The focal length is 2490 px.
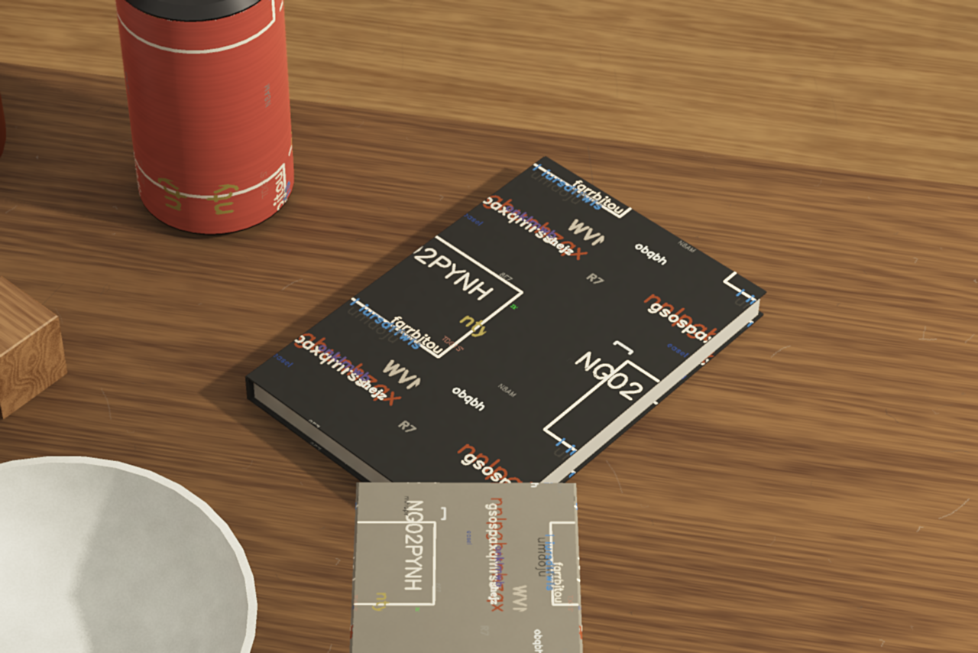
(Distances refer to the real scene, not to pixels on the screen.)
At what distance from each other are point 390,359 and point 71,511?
0.144m

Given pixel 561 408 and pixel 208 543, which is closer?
pixel 208 543

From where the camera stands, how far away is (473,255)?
1.018m

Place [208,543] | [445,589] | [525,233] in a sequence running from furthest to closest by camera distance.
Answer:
[525,233] → [208,543] → [445,589]

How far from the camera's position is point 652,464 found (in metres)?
0.959

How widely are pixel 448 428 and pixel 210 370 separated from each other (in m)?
0.105

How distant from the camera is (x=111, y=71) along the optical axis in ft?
8.006

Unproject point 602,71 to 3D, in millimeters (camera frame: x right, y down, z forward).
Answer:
(111, -250, 2448)

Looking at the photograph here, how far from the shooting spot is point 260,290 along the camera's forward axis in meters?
1.022

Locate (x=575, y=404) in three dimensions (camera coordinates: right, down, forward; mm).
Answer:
(33, 30, 961)

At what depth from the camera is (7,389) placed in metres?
0.963

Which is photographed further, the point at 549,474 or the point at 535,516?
the point at 549,474

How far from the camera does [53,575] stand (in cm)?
90.7

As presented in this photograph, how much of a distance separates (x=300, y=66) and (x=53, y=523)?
5.172 ft

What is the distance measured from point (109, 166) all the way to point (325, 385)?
17.3cm

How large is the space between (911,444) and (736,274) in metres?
0.102

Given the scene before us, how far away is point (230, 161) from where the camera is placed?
3.318 ft

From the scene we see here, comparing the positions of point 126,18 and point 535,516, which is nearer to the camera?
point 535,516

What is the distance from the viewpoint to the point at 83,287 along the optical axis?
102.2 centimetres

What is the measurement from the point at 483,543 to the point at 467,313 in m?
0.280

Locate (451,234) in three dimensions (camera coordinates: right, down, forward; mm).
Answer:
(-15, -38, 1026)

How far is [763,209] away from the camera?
1.059 m

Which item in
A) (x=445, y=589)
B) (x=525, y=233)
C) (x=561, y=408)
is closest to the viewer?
(x=445, y=589)
